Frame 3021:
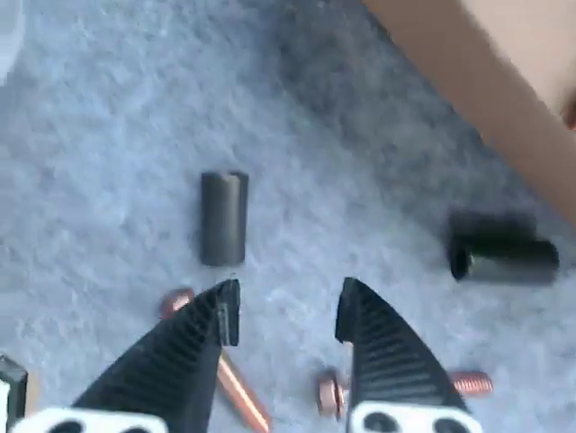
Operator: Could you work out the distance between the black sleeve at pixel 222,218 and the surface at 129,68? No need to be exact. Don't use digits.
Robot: Seven centimetres.
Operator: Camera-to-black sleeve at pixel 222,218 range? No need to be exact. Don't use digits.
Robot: Sixteen centimetres.
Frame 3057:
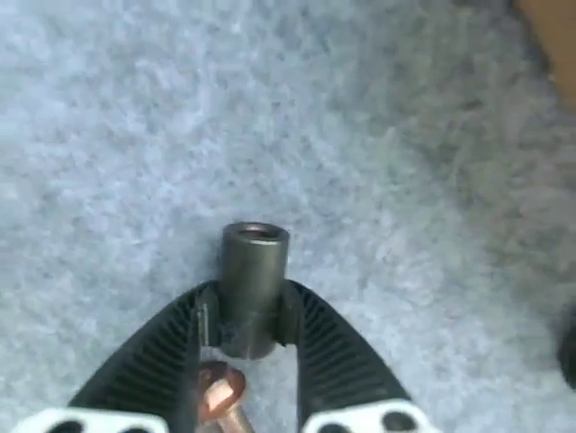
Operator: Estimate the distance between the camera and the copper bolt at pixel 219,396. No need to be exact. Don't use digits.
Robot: Thirteen centimetres.
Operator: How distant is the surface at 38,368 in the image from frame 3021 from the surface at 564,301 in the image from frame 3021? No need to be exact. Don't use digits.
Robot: Twenty-two centimetres.
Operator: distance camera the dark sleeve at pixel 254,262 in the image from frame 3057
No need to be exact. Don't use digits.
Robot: Eleven centimetres.
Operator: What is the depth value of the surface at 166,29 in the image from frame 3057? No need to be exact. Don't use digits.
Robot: Twelve centimetres.
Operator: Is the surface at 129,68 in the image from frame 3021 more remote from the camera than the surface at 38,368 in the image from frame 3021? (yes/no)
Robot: No.
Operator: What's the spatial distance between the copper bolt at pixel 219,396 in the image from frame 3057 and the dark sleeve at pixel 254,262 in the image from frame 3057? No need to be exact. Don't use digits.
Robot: Five centimetres.
